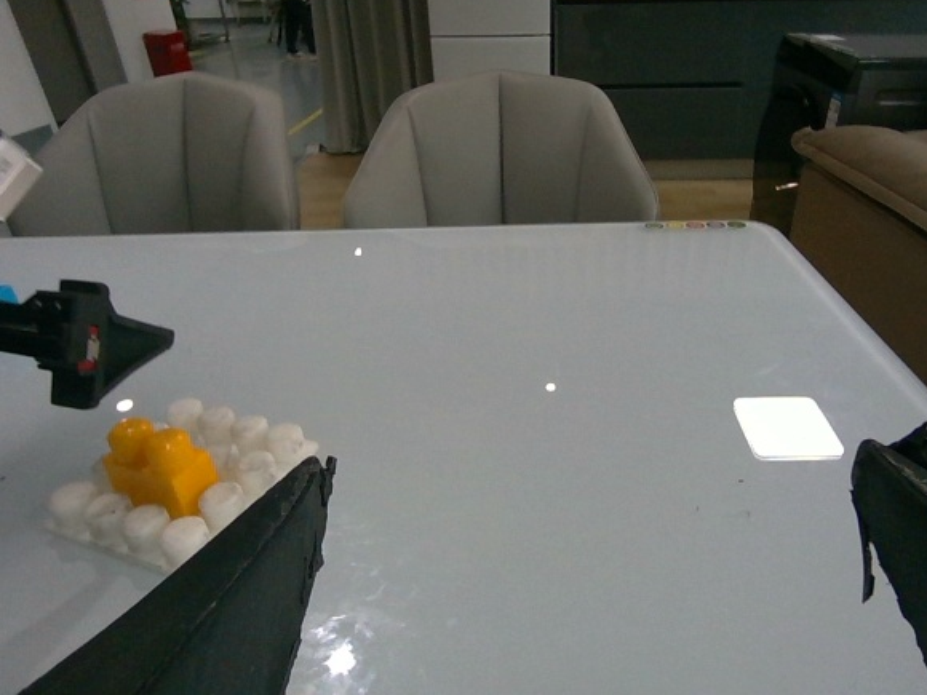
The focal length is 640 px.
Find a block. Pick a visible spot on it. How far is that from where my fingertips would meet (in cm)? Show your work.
Where the fingertips would meet: at (562, 462), depth: about 10.0 cm
Block: at (157, 464), depth: about 39.2 cm
Ahead = object depth - fingertip depth = 39.2 - 10.0 = 29.2 cm
Right of the fingertips: about -22.9 cm
Down from the fingertips: about 6.8 cm
Total distance = sqrt(ahead^2 + right^2 + down^2) = sqrt(29.2^2 + (-22.9)^2 + 6.8^2) = 37.7 cm
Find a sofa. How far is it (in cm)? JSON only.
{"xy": [911, 200], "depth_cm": 119.4}
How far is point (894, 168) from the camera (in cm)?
127.2
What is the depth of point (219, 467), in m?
0.44
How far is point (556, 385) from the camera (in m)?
0.56
